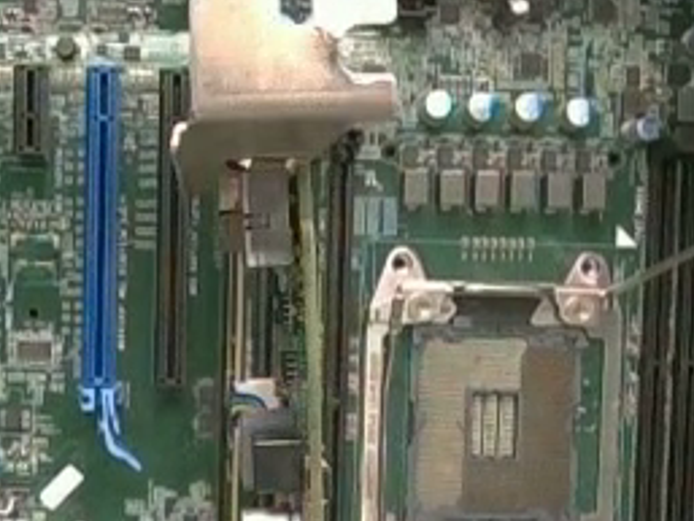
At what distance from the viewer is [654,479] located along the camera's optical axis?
1.072 ft

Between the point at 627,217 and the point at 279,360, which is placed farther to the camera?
the point at 627,217

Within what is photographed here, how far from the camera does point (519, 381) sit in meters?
0.320

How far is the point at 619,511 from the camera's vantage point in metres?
0.326

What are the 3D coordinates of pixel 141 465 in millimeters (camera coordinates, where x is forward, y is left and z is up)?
(302, 60, -60)

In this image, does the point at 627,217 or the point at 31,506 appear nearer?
the point at 31,506

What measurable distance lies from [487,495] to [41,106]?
171 millimetres

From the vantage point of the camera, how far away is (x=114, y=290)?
300mm

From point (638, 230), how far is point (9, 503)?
0.201 m

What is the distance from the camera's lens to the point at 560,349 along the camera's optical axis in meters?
0.323

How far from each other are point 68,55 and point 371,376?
0.127m

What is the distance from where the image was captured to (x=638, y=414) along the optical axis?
32.8 centimetres

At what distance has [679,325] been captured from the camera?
1.083 feet

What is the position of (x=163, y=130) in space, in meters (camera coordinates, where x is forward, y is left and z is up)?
(0.304, 0.053, 0.037)

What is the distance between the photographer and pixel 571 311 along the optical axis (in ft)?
1.048

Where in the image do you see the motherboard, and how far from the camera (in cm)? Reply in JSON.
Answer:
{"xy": [12, 462], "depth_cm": 29.6}

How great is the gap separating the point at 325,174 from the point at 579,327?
0.088 metres
